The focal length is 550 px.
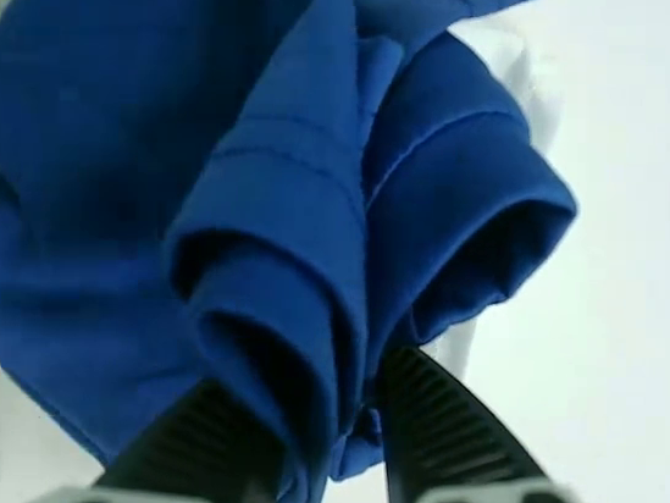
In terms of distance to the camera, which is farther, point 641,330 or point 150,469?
point 641,330

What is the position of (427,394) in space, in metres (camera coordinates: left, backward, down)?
(-0.018, -0.106, 0.028)

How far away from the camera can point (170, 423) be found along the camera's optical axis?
0.095 meters

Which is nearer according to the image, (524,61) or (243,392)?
(243,392)

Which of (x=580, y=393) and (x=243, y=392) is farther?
(x=580, y=393)

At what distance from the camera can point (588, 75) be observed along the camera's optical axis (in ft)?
0.690

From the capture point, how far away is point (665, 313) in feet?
0.791

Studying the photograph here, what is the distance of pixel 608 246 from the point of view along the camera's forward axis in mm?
228

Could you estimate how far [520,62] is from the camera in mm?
203

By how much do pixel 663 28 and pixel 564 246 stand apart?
0.093 metres

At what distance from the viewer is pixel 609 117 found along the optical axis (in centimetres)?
21.6

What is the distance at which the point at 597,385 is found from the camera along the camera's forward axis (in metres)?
0.242

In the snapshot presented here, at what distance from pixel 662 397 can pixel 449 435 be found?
21.2cm

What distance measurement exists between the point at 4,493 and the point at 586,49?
10.74 inches

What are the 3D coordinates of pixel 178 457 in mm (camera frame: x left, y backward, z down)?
(25, -88, 32)

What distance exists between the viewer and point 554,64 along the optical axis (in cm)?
20.7

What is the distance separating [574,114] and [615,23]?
0.037m
